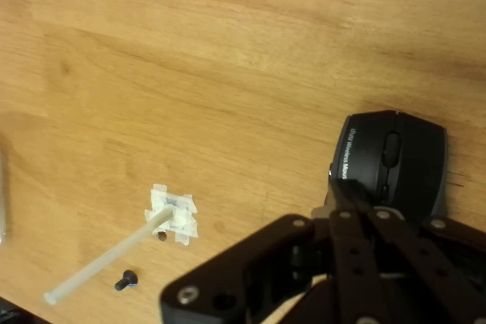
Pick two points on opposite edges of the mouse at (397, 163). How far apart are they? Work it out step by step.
Physical size: about 6.1 cm
Edges: (338, 142), (446, 181)
Apparent size = sqrt((446 - 338)^2 + (181 - 142)^2) = 115 px
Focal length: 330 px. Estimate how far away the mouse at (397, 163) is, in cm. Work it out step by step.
Distance = focal length * physical size / apparent size = 330 * 6.1 / 115 = 17.5 cm
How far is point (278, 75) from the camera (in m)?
0.211
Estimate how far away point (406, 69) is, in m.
0.186
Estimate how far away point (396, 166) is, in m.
0.174
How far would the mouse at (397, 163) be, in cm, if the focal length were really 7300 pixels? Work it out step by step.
Distance = focal length * physical size / apparent size = 7300 * 6.1 / 115 = 387.2 cm
